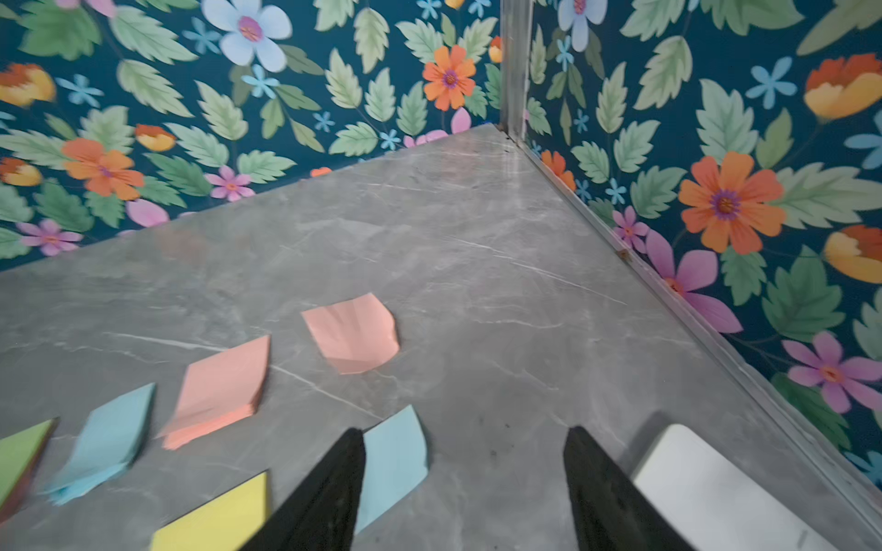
Report the depth value at the blue sheet at pixel x=115, y=431. (Unit: cm) Digits only. 26.8
I need the width of the curled pink page at pixel x=353, y=326. (Unit: cm) Digits only. 7.9
From this vantage point, how far off is the curled pink page at pixel x=353, y=326, in cm? Digits only. 30.8
